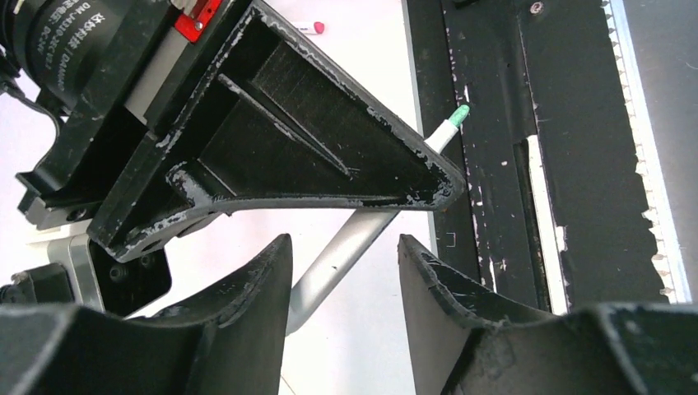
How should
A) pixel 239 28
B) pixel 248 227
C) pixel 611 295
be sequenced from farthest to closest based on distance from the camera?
1. pixel 248 227
2. pixel 611 295
3. pixel 239 28

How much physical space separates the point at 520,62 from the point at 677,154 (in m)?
0.129

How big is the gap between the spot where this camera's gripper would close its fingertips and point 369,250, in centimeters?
20.6

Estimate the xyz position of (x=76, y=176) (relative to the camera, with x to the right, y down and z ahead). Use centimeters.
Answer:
(-8.9, -0.7, 11.3)

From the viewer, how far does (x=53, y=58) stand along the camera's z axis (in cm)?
11.9

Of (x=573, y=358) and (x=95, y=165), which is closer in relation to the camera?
(x=573, y=358)

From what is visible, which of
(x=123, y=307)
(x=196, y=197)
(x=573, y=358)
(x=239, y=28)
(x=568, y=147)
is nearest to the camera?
(x=573, y=358)

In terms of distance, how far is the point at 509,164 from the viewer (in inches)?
11.52

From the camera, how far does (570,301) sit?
262 mm

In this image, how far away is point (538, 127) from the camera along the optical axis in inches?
11.15

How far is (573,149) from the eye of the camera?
270mm

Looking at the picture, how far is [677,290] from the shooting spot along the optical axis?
9.14 inches

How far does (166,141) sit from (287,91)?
4.1cm

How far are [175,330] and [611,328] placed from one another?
50 mm

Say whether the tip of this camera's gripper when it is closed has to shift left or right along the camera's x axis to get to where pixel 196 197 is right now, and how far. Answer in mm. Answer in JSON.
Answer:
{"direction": "left", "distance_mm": 51}

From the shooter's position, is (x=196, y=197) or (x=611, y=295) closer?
(x=196, y=197)

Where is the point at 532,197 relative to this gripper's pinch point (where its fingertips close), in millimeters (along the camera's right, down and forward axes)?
(147, -19, 132)

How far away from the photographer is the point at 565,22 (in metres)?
0.278

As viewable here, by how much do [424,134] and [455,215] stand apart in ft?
0.268

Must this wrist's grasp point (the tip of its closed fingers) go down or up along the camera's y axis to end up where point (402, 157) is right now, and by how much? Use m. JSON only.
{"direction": "up", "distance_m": 0.031}

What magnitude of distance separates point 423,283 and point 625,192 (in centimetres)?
23.8

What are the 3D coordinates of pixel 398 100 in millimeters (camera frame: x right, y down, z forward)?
(48, -98, 352)

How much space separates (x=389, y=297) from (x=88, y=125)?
0.283 metres

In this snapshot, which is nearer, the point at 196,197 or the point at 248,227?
the point at 196,197

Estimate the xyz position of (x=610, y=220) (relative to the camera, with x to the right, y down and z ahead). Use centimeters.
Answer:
(18.8, 1.5, 25.4)

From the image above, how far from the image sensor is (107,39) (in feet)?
0.369

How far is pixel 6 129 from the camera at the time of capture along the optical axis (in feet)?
2.053
